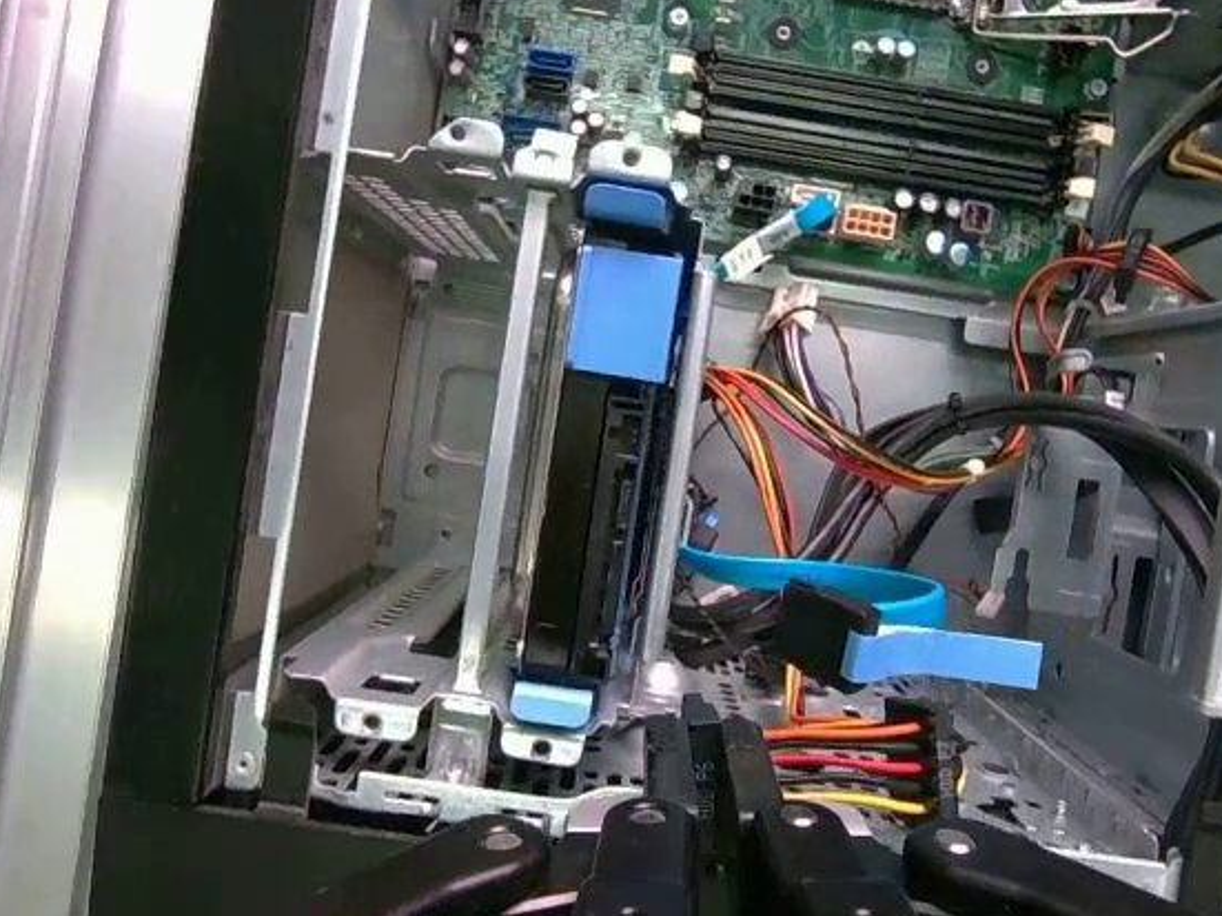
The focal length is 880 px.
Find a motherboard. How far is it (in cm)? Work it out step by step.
Location: (759, 23)
Edge pixels: (446, 40), (1109, 91)
Apparent span = √((1109 - 446)² + (91 - 40)²) = 665 px
True span ≈ 24.8 cm
Depth = focal length × true span / apparent span = 880 × 24.8 / 665 = 32.8 cm
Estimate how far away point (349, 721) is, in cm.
18.5
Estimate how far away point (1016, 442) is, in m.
0.299
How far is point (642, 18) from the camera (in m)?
0.325
